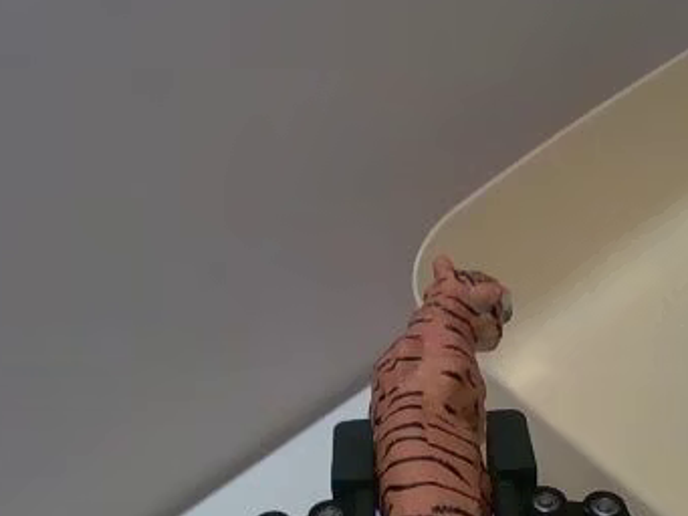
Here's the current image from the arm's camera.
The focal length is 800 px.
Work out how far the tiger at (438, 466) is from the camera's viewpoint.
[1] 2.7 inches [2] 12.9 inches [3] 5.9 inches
[3] 5.9 inches
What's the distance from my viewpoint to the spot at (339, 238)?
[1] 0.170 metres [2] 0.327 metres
[2] 0.327 metres
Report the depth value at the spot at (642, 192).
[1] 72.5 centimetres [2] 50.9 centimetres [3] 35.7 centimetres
[3] 35.7 centimetres
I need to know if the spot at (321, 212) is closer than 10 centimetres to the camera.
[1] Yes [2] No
[2] No
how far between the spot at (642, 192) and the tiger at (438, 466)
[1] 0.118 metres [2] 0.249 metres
[2] 0.249 metres
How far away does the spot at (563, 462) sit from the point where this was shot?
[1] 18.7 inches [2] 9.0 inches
[2] 9.0 inches
